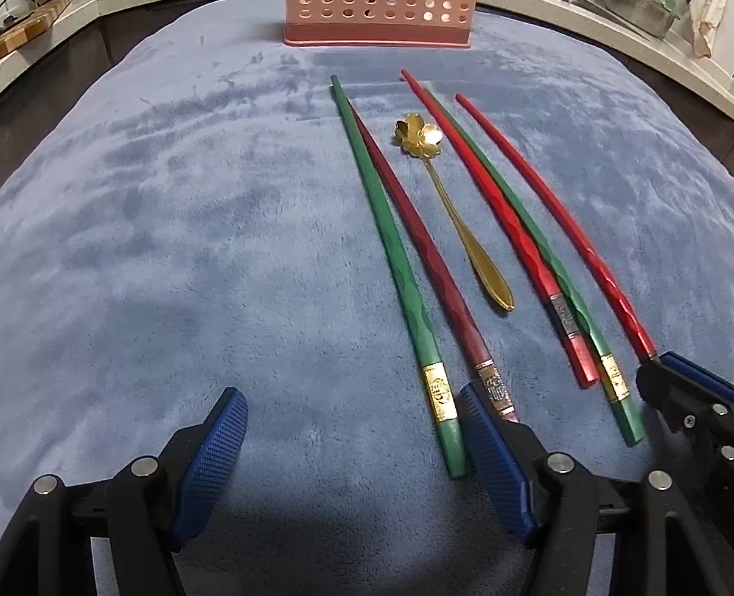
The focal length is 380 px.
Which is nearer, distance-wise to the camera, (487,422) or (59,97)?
(487,422)

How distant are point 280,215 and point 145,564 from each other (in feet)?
0.46

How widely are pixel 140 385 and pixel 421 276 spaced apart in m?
0.11

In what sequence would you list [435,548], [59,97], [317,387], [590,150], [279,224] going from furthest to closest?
[59,97]
[590,150]
[279,224]
[317,387]
[435,548]

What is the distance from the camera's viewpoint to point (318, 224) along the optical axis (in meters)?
0.16

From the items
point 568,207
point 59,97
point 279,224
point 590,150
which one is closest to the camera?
point 279,224

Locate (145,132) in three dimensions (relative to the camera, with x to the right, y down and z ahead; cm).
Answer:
(-13.9, -10.4, 18.9)

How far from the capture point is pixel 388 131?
7.81 inches

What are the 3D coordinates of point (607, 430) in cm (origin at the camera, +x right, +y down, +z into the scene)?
(9.5, 5.2, 11.9)

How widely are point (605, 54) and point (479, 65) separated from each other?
38.5 centimetres

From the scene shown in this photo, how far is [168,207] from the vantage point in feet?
0.50

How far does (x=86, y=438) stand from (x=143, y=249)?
8.3 centimetres

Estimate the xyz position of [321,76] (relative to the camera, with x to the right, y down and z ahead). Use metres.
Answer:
(-0.031, -0.159, 0.234)

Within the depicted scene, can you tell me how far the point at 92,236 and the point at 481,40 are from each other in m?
0.41

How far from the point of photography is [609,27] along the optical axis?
44.1cm

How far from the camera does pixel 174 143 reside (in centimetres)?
18.3

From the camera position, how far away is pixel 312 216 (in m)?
0.16

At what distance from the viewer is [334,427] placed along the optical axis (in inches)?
4.51

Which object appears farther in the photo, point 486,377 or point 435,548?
point 486,377

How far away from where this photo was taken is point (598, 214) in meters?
0.18

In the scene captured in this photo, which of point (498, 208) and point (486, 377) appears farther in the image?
point (498, 208)

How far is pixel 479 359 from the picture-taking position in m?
0.13

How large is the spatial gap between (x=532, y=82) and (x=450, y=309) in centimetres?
25.8
